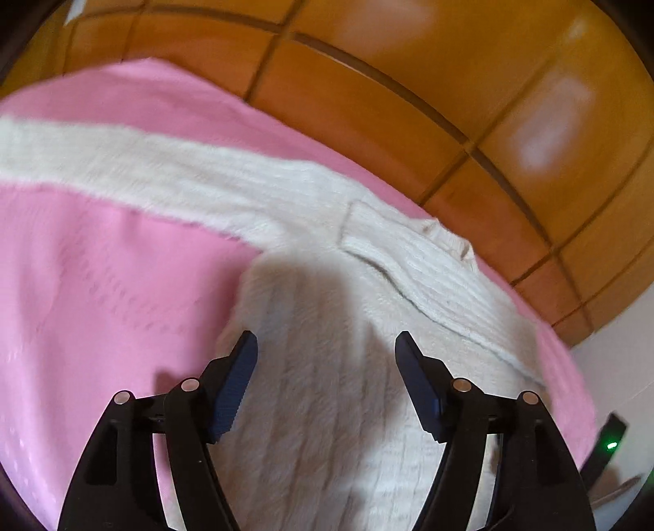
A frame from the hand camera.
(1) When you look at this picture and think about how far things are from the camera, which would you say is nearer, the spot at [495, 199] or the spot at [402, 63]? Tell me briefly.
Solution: Should be the spot at [402, 63].
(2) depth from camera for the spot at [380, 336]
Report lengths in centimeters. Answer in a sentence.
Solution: It's about 17.5cm away.
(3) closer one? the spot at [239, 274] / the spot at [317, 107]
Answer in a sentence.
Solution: It looks like the spot at [239, 274] is nearer.
